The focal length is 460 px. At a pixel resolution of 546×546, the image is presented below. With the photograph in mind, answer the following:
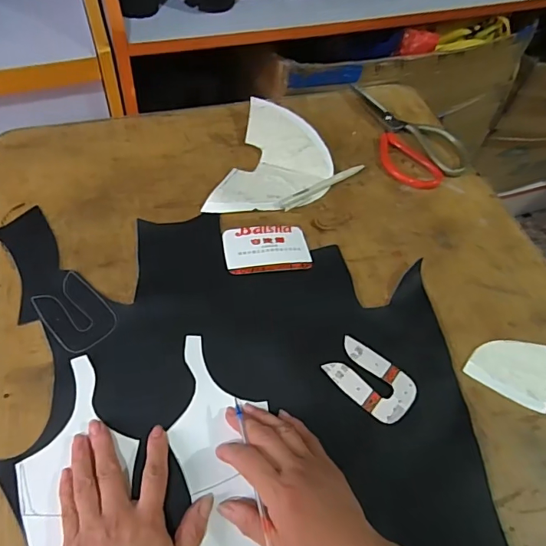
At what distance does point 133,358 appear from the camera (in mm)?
430

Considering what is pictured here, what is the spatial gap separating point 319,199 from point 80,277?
0.938ft

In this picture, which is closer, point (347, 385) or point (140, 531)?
point (140, 531)

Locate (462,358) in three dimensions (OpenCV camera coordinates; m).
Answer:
(0.182, 0.083, 0.463)

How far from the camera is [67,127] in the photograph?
59.7cm

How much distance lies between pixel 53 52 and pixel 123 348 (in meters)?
0.521

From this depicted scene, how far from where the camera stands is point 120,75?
57.8 centimetres

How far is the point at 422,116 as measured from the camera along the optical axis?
2.216ft

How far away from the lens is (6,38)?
25.96 inches

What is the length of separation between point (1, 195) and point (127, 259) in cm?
17.9

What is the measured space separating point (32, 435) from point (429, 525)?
33.9cm

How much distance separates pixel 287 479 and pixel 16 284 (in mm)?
328

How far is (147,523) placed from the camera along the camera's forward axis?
1.075 ft

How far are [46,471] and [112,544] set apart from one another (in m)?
0.091

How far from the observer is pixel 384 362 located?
447 mm

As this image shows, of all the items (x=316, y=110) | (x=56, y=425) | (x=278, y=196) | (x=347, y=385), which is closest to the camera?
(x=56, y=425)

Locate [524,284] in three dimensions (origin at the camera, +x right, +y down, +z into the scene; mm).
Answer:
(269, 13, 519)

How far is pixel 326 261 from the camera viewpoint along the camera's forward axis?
19.97 inches

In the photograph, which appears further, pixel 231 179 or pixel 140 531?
pixel 231 179

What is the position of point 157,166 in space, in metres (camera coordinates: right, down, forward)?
(-0.145, -0.133, 0.568)

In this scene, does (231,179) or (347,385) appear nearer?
(347,385)

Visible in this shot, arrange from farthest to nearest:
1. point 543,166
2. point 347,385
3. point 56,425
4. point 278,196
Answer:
point 543,166 > point 278,196 > point 347,385 > point 56,425

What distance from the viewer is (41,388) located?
400 millimetres
